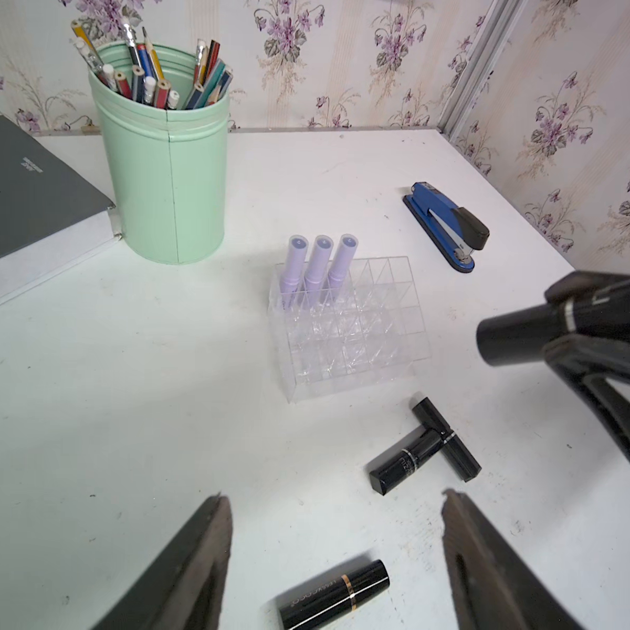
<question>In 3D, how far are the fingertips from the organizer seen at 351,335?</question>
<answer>about 295 mm</answer>
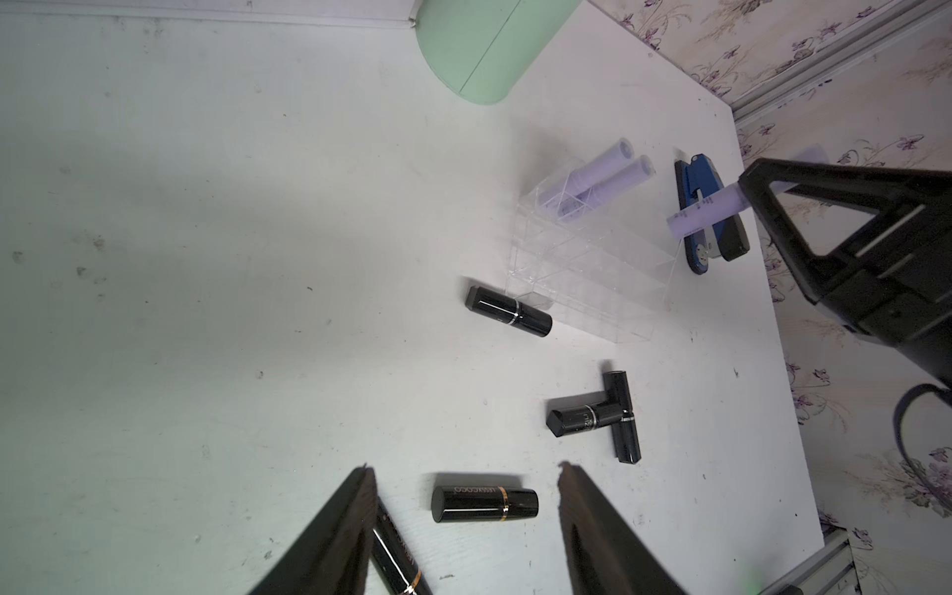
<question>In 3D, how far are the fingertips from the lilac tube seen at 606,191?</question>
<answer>about 232 mm</answer>
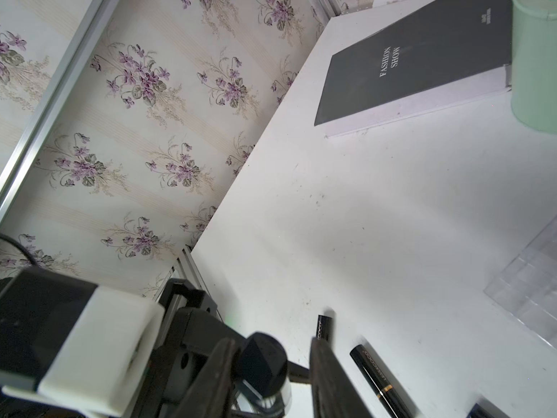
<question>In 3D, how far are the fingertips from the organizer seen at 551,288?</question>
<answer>about 288 mm</answer>
